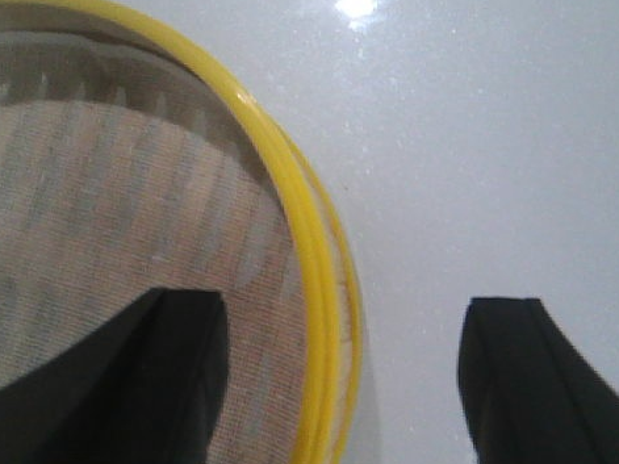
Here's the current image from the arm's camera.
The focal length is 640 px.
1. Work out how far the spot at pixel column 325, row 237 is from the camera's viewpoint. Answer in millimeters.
About 192mm
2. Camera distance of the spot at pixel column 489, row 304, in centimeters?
About 11.0cm
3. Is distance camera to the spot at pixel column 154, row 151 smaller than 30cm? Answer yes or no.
Yes
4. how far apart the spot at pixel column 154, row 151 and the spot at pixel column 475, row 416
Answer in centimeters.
About 17.0cm
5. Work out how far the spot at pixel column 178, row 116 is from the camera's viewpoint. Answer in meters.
About 0.237m
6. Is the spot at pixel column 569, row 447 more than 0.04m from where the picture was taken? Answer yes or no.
Yes
